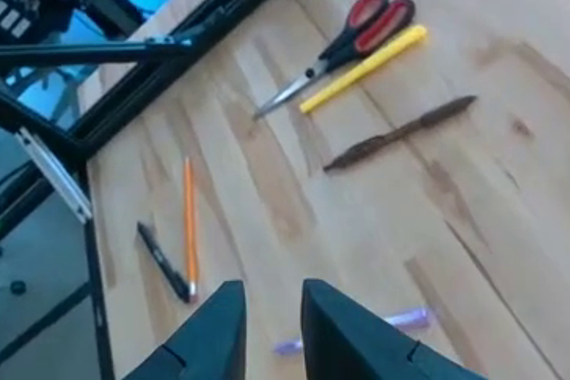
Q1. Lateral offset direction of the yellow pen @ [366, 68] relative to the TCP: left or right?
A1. right

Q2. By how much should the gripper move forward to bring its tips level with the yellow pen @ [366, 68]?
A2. about 16.3 in

